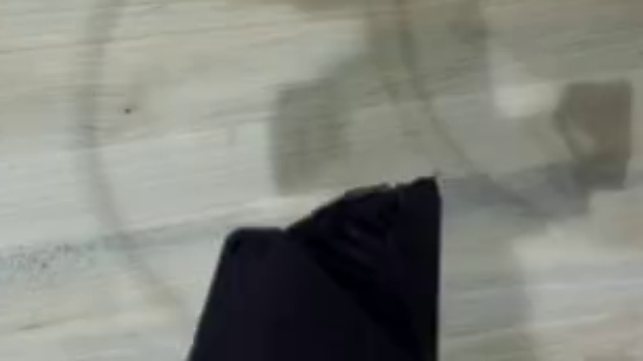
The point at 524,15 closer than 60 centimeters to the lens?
yes
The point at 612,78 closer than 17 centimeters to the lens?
no
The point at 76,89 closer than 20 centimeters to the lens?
no
